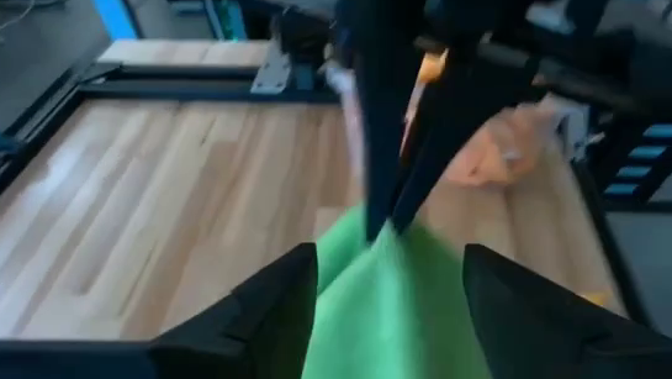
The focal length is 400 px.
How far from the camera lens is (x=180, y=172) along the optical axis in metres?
0.54

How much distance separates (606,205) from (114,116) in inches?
27.70

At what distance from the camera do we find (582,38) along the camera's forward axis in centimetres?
13.3

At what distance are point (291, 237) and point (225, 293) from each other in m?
0.09

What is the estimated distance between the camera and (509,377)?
0.255 ft

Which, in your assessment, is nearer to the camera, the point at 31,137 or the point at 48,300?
the point at 48,300

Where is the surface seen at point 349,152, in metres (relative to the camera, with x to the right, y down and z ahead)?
(0.019, -0.050, 0.544)

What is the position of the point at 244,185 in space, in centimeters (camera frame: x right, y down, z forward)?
(-11.5, -0.5, 51.5)

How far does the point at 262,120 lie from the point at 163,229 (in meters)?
0.21

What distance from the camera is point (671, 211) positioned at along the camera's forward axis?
4.633 feet

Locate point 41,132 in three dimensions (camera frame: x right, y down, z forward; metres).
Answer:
(-0.420, -0.081, 0.592)

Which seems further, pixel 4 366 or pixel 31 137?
pixel 31 137

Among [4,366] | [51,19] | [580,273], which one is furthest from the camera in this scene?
[51,19]

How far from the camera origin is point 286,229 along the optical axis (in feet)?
1.52

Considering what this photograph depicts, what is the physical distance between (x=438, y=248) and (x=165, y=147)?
504 mm

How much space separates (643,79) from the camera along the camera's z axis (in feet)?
0.41

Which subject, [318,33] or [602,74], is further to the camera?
[318,33]

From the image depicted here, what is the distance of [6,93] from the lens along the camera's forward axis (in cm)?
231.2

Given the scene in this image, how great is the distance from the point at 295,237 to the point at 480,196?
0.23m

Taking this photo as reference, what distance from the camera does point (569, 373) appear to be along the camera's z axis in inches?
2.33

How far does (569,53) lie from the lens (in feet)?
0.44

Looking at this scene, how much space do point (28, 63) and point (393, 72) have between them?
3133mm

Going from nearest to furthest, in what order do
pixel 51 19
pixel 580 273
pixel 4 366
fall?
pixel 4 366 < pixel 580 273 < pixel 51 19
